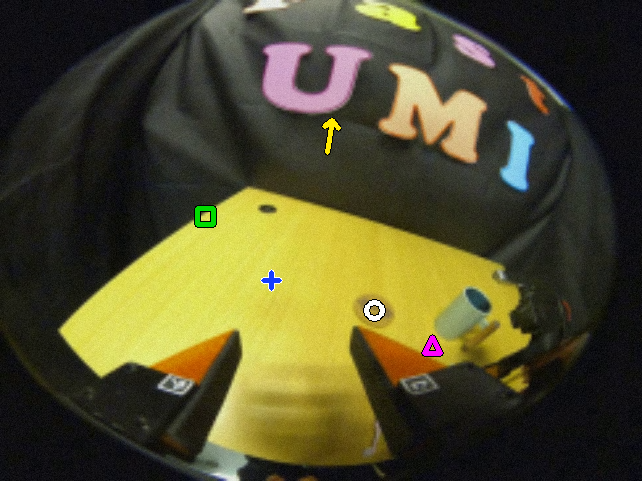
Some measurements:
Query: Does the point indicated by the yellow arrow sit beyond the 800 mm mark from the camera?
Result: no
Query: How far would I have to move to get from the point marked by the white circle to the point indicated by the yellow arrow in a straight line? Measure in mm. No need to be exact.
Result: ~550 mm
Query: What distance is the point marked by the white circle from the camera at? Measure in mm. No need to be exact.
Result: Estimated at 355 mm.
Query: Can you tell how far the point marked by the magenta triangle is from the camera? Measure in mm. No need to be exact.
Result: 306 mm, roughly.
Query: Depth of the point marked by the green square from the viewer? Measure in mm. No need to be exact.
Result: 472 mm, roughly.
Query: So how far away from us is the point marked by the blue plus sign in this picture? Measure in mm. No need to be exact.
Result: I'd estimate 358 mm.
